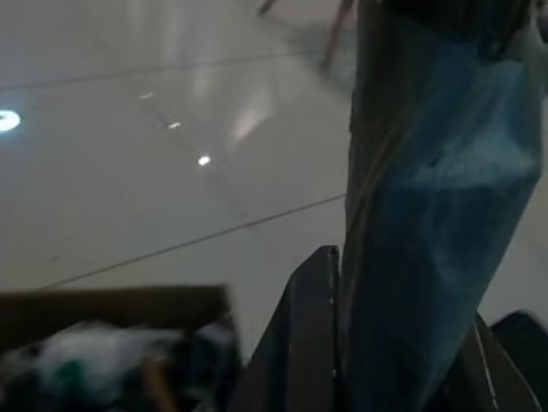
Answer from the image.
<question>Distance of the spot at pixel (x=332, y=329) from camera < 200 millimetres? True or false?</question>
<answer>True</answer>
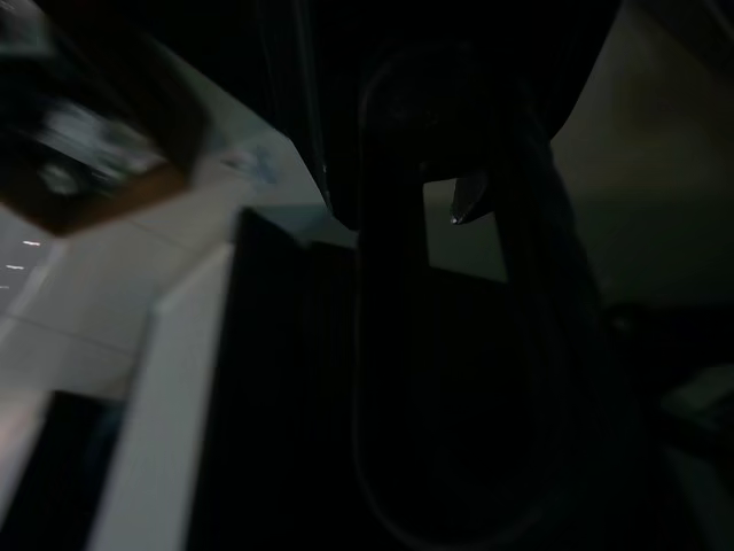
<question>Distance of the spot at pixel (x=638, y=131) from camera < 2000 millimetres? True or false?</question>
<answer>True</answer>
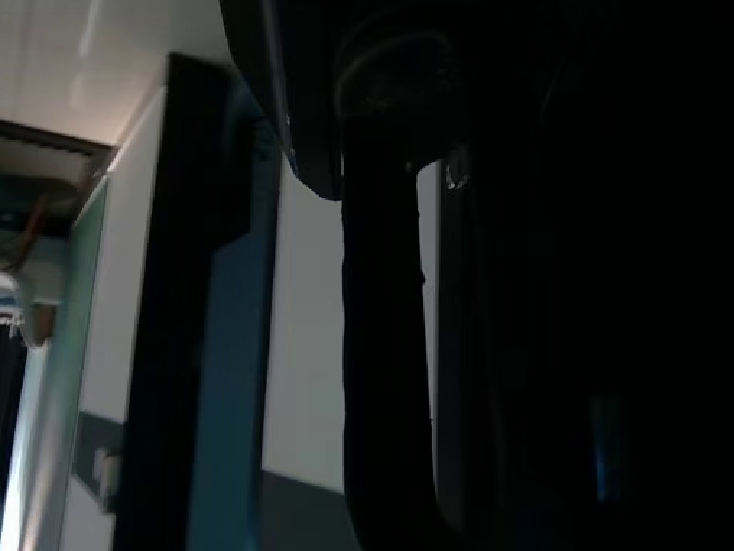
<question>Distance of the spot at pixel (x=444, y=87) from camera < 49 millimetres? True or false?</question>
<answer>False</answer>
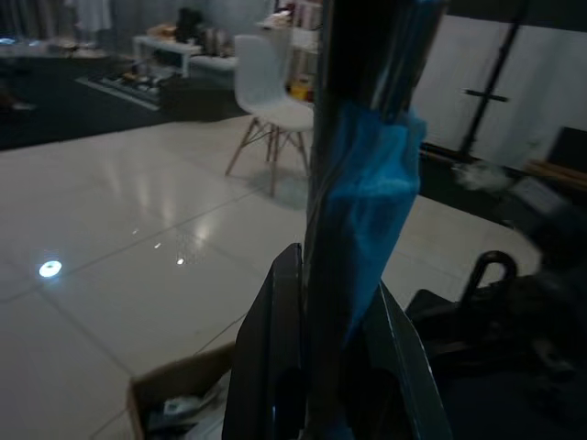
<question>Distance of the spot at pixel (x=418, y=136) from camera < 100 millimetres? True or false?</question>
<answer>True</answer>
